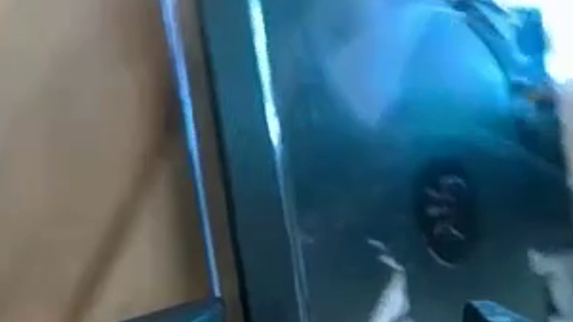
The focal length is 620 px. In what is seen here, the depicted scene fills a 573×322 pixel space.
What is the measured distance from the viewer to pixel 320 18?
127mm

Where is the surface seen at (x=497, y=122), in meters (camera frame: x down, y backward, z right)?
(-0.010, -0.160, 0.054)

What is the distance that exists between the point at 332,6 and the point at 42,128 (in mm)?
62

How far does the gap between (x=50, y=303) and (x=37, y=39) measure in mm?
45

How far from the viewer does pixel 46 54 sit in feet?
0.356

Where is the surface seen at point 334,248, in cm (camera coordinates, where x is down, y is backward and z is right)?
(1.7, -11.8, 0.9)

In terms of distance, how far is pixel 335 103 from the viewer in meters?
0.125

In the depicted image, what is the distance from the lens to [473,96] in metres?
0.156

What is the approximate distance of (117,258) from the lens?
110 mm

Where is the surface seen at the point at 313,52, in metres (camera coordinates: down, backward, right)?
(-0.021, -0.124, 0.005)

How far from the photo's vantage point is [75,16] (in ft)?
0.371

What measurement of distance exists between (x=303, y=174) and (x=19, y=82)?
0.170ft

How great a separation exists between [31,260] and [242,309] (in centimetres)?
3.6

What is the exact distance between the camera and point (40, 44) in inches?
4.26

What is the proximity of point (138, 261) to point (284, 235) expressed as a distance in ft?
0.089

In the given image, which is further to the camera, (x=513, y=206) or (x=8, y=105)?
(x=513, y=206)

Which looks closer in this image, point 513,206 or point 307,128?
point 307,128

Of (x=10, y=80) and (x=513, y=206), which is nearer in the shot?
(x=10, y=80)

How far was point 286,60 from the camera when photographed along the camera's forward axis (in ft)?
0.392

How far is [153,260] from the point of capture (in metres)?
0.114

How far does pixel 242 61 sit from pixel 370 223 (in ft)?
0.134
